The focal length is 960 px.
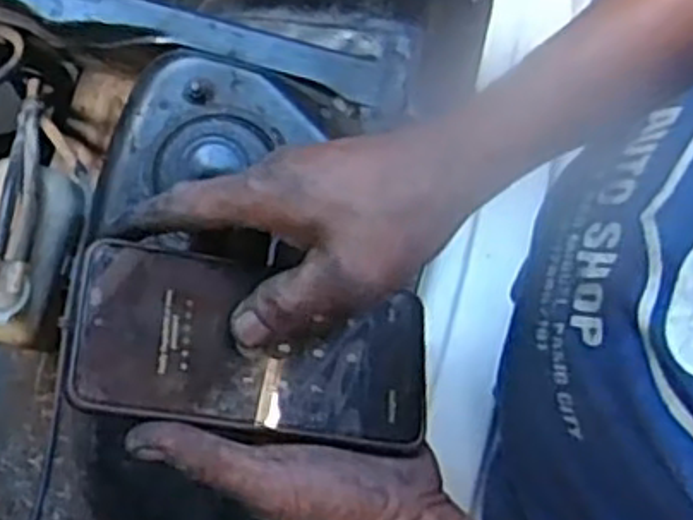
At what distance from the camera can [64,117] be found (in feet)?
2.63

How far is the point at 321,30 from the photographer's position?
641 mm

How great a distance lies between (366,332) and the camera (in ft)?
1.52

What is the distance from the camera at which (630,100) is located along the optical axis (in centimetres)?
41.3

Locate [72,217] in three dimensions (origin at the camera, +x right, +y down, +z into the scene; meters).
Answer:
(-0.198, -0.030, 0.675)

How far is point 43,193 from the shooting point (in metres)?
0.66

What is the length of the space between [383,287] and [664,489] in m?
0.12

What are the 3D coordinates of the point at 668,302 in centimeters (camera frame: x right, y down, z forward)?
(11.0, 1.4, 35.6)

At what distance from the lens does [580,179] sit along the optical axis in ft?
1.44

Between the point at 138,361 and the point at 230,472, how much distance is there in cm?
6.2

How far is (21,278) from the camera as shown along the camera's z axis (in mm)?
645

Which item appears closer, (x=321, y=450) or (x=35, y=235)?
(x=321, y=450)

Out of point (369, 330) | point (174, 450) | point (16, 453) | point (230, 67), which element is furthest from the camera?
point (16, 453)

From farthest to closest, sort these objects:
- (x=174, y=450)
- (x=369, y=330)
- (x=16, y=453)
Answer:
(x=16, y=453), (x=369, y=330), (x=174, y=450)

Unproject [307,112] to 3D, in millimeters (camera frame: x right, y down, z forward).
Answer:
(-25, -95, 615)

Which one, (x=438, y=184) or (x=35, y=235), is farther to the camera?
(x=35, y=235)

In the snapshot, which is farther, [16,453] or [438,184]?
[16,453]

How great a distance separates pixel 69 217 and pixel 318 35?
0.22 metres

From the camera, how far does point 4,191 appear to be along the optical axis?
661 mm

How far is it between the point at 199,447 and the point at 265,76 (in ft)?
0.93

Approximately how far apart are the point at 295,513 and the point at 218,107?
11.27 inches

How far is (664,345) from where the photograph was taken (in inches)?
13.82

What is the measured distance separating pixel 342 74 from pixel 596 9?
0.750 ft
